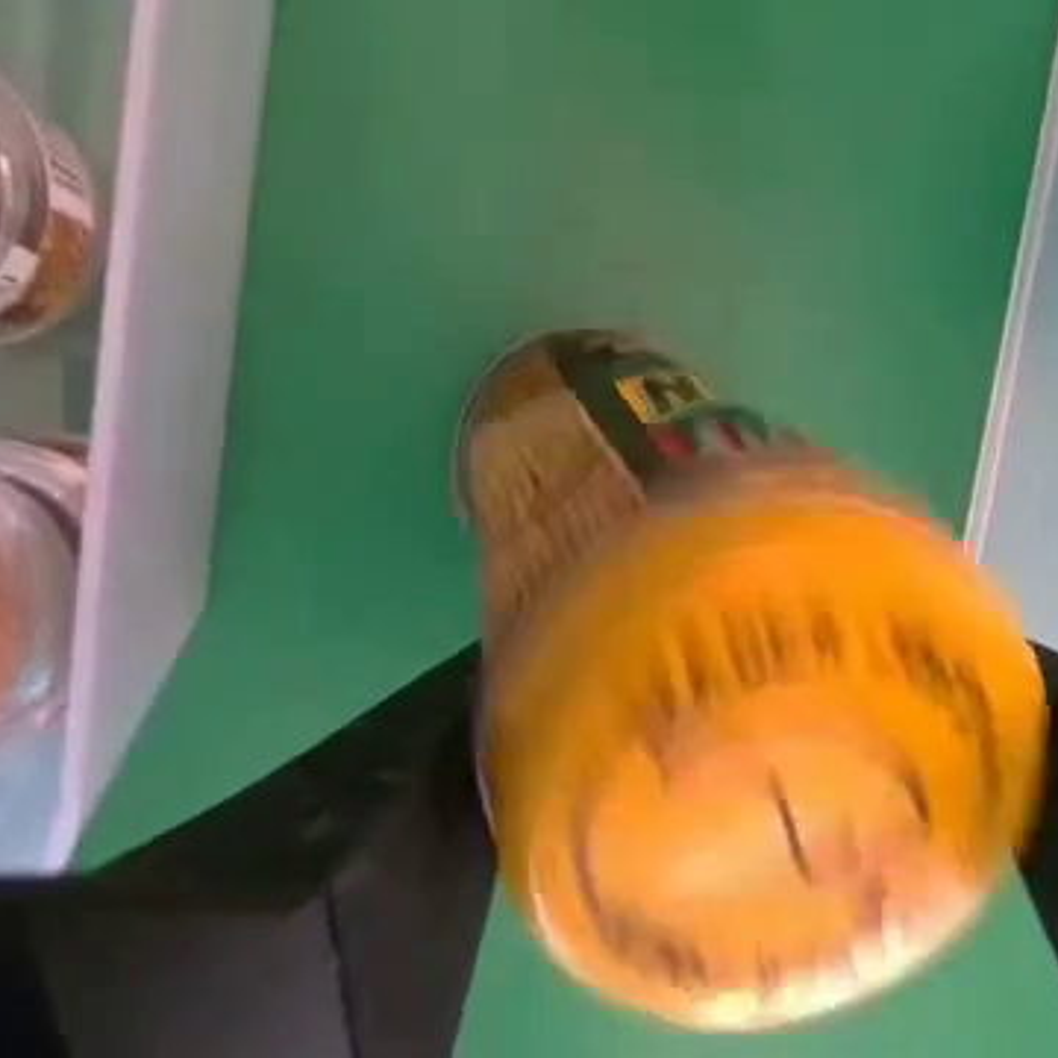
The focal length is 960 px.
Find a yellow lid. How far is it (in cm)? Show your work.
Position in the image: (768, 718)
Edge pixels: (541, 936), (982, 579)
Size in the image = sqrt((982 - 541)^2 + (936 - 579)^2) = 567 px
Actual size ≈ 5.0 cm
Distance from the camera = focal length * actual size / size in the image = 960 * 5.0 / 567 = 8.5 cm
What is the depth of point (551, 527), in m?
0.103
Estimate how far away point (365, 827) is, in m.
0.065
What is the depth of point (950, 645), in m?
0.082
